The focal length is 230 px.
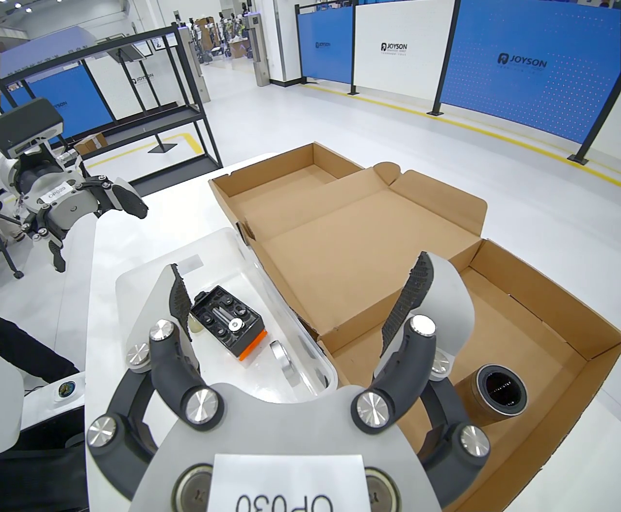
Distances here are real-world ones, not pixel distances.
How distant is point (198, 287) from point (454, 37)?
10.225ft

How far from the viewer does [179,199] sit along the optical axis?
66.9 cm

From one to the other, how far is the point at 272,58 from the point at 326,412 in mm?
5227

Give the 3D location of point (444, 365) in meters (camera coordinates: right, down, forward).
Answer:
(0.054, 0.037, 0.079)

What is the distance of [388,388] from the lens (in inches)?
2.57

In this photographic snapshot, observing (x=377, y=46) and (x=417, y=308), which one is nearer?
(x=417, y=308)

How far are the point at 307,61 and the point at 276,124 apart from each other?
180.6cm

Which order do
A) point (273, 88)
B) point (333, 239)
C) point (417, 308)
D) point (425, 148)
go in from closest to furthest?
point (417, 308)
point (333, 239)
point (425, 148)
point (273, 88)

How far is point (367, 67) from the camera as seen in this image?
2805 millimetres

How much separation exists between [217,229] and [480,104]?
9.552 feet

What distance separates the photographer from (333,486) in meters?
0.05

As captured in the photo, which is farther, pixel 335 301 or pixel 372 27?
pixel 372 27

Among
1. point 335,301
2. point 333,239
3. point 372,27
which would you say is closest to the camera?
point 335,301

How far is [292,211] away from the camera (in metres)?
0.46

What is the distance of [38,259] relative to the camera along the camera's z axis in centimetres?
172.2

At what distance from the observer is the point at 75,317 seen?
1305 millimetres

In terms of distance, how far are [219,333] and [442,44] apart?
321.9 centimetres

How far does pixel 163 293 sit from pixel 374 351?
1.002 feet

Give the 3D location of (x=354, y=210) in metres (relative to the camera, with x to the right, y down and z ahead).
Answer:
(0.121, -0.100, 0.461)

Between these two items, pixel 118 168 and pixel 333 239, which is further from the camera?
pixel 118 168

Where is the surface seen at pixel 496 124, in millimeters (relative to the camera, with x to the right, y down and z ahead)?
(2076, -1407, 2108)

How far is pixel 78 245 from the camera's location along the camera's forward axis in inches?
69.21

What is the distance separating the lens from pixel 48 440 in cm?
53.2
